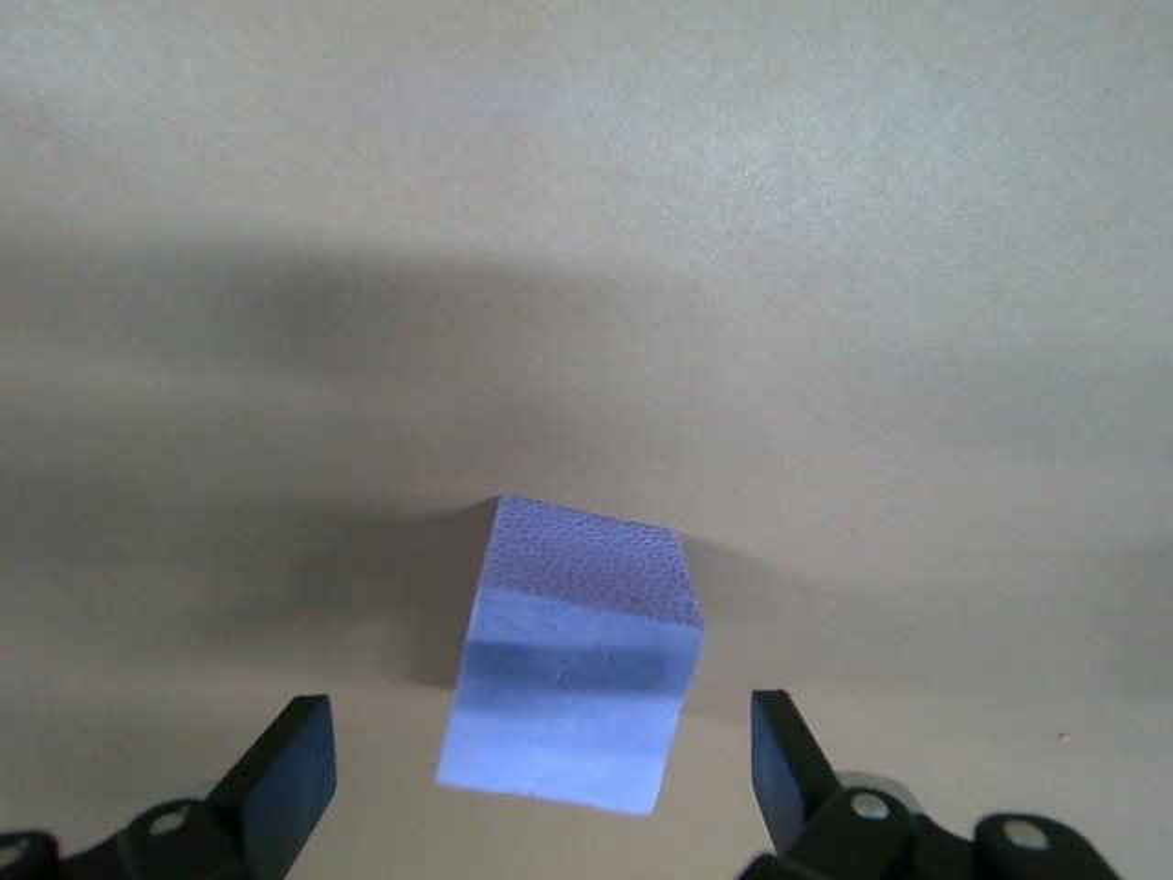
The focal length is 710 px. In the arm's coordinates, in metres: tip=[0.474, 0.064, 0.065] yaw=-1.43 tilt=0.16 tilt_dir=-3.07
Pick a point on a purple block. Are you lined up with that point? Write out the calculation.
Purple block: pixel (578, 651)
Spot straight below the gripper: (547, 669)
Offset right in the picture ≈ 0.008 m
Offset up in the picture ≈ 0.005 m
Picture right, in the arm's axes = (cos(yaw), sin(yaw)) = (cos(-1.43), sin(-1.43)) = (0.140, -0.990)
Picture up, in the arm's axes = (-sin(yaw), cos(yaw)) = (0.990, 0.140)
Move = offset right × picture right + offset up × picture up = 0.008 × (0.140, -0.990) + 0.005 × (0.990, 0.140) = (0.006, -0.007) m
Goal = tip + move = (0.474, 0.064) + (0.006, -0.007) = (0.480, 0.057) m
Distance to move = √(0.006² + (-0.007)²) = 0.009 m
Lined up (within 0.02 m)? 0.009 < 0.02, so yes
